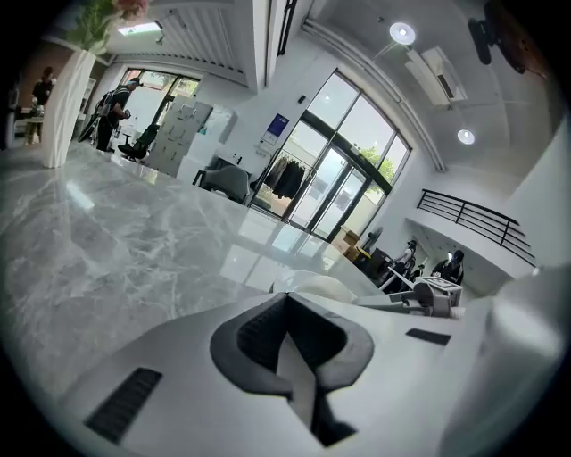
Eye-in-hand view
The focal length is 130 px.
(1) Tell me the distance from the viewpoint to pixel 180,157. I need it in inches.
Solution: 79.8 in from the camera.
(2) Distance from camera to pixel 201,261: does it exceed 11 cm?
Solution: Yes
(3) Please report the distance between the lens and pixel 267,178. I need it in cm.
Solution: Looks like 278.2 cm.
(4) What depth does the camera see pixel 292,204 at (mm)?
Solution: It's 3444 mm away.
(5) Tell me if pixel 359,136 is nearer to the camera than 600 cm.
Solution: Yes
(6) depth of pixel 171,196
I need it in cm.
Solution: 24.2 cm from the camera.
